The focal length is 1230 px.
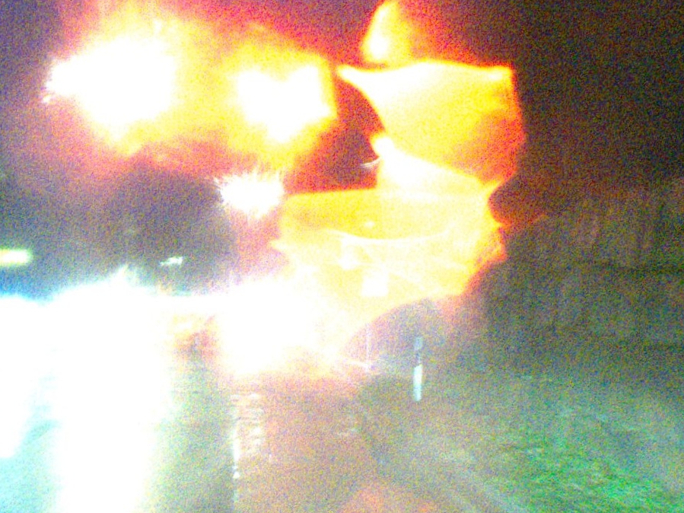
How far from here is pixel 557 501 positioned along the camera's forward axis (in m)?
9.63

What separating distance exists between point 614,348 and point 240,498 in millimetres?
3731

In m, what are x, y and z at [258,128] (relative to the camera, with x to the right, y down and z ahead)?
(-1.95, -2.84, 28.73)

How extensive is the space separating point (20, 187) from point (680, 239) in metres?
30.3

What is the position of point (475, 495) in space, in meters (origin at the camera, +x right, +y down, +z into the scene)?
(1.19, 2.03, 10.94)

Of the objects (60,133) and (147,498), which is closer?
(147,498)

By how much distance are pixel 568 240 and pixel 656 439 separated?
3.76 metres

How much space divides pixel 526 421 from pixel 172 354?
88.2 feet

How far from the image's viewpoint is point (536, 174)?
109 feet

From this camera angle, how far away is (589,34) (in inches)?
777

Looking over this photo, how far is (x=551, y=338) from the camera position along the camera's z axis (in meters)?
13.6

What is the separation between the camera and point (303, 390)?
28676 millimetres

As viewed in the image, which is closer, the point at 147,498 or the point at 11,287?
the point at 147,498

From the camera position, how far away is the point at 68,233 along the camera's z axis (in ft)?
124

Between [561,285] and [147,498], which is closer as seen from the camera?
[147,498]

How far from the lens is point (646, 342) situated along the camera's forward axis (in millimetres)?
10706

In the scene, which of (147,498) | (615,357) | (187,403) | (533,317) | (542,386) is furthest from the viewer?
(187,403)

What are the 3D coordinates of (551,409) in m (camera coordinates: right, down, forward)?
(2.24, 1.55, 13.18)

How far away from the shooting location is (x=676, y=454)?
30.5 ft

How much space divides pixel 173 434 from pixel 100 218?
79.5 feet

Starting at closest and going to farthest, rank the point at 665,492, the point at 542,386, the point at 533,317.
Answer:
the point at 665,492 < the point at 542,386 < the point at 533,317

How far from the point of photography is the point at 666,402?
975 cm

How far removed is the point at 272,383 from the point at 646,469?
19208 millimetres
